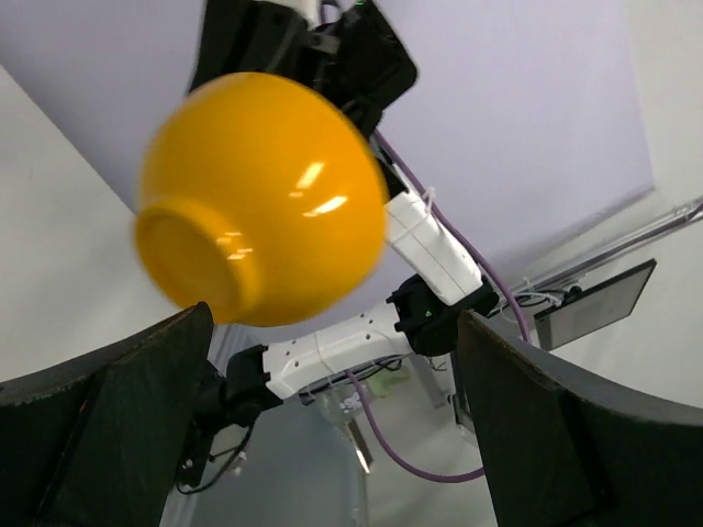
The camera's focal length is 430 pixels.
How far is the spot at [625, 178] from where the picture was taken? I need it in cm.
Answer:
Approximately 83.2 centimetres.
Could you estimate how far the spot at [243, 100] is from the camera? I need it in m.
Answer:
Approximately 0.151 metres.
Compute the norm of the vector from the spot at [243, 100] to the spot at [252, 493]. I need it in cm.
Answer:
Approximately 66.8 centimetres.
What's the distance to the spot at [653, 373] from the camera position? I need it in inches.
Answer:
Approximately 45.1 inches.
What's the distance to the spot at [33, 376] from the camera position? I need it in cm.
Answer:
Approximately 8.6 centimetres.
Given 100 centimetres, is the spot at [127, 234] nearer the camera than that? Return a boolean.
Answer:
True
